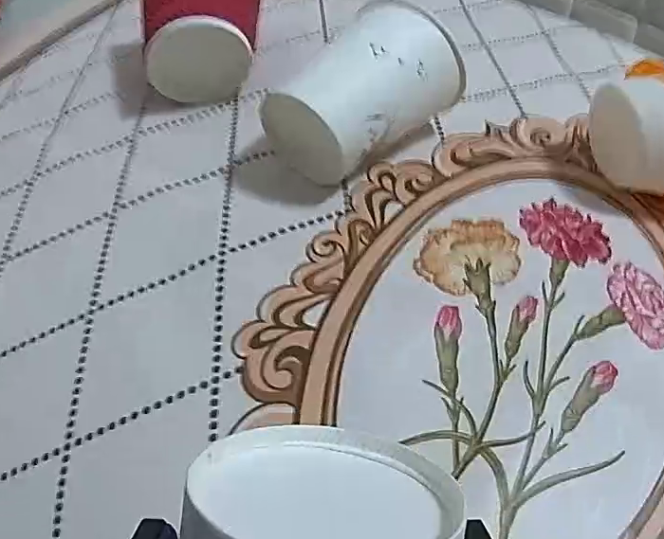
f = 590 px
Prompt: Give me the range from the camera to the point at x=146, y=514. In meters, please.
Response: 0.176

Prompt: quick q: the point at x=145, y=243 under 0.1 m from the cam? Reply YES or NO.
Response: NO

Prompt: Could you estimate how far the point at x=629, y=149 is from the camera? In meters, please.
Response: 0.250

